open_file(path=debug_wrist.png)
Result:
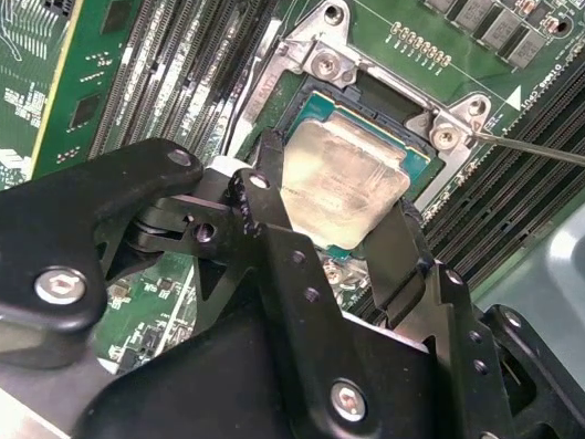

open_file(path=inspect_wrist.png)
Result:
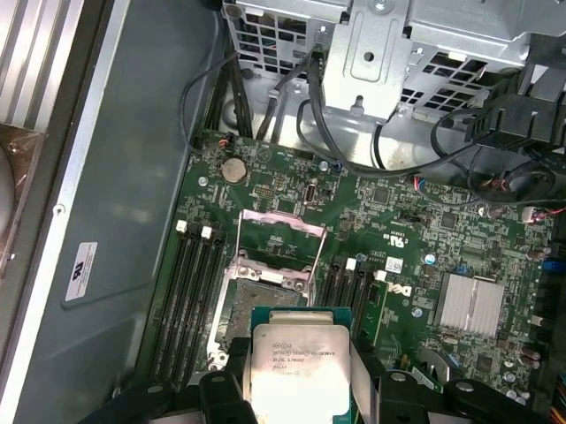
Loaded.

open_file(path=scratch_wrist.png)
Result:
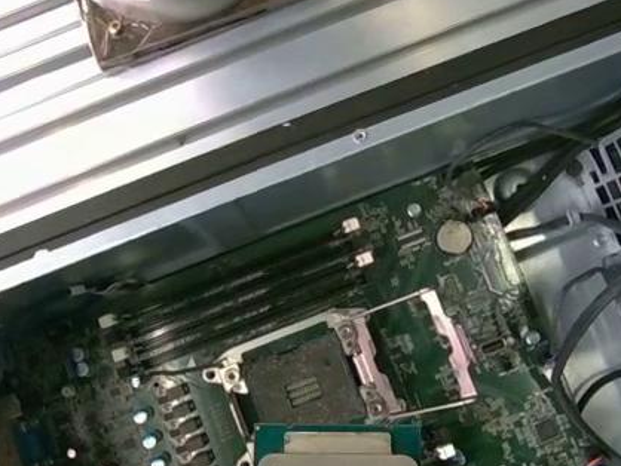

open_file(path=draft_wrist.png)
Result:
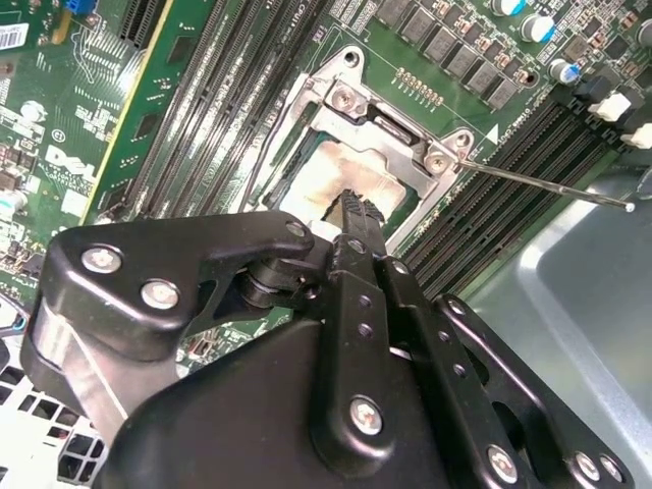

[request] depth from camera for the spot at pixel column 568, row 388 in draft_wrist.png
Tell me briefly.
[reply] Approximately 5.8 inches.
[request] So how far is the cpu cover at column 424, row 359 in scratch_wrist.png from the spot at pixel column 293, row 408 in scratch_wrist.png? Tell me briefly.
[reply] Roughly 3.2 inches in a straight line.
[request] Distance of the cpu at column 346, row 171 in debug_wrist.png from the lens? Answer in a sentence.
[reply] That's 5.6 inches.
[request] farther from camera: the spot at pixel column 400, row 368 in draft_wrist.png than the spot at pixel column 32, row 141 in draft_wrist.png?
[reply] nope
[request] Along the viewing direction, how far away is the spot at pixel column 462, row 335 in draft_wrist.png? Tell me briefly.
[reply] Depth: 4.3 inches.
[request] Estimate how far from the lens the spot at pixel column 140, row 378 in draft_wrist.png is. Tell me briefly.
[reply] Looks like 2.6 inches.
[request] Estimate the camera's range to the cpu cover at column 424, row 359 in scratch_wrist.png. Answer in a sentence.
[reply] I'd estimate 13.3 inches.
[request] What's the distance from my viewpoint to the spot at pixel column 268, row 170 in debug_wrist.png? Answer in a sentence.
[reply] The depth is 4.9 inches.
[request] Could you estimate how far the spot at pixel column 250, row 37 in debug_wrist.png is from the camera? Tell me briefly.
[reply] Estimated at 5.1 inches.
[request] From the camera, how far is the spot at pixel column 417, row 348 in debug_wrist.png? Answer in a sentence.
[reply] It's about 3.6 inches away.
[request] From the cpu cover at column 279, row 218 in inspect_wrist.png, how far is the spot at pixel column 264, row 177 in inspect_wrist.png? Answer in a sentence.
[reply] It comes to 1.4 inches.
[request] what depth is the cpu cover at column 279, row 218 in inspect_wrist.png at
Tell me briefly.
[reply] Close to 11.3 inches.
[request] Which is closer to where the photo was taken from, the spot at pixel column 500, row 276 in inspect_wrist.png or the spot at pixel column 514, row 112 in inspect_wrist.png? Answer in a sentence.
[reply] It's the spot at pixel column 514, row 112 in inspect_wrist.png.
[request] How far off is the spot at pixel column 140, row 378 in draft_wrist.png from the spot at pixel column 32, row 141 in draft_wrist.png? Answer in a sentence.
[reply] They're about 5.7 inches apart.
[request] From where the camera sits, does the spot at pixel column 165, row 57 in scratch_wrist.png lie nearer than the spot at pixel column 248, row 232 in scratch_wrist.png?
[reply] nope
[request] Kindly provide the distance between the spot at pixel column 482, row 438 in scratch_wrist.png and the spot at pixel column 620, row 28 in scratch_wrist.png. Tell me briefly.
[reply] Roughly 8.8 inches.
